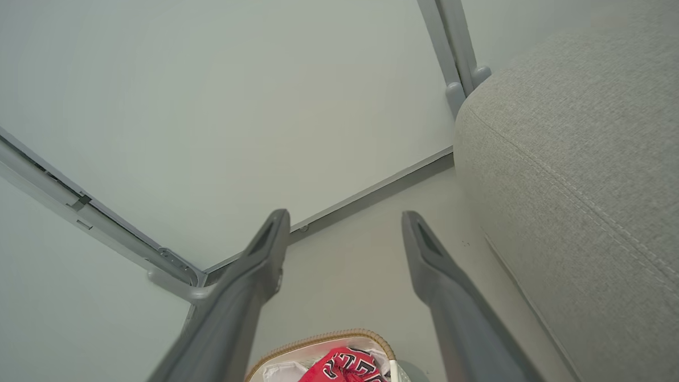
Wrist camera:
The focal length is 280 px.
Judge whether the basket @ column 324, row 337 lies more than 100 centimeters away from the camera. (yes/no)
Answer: no
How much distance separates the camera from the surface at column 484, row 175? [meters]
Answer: approximately 0.349 meters
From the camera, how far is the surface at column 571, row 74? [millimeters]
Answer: approximately 285 millimeters
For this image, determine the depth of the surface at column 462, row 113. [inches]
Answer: approximately 16.2 inches
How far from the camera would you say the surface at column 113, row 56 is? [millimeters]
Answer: approximately 555 millimeters
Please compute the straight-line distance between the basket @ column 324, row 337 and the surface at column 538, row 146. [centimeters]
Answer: approximately 39.7 centimeters
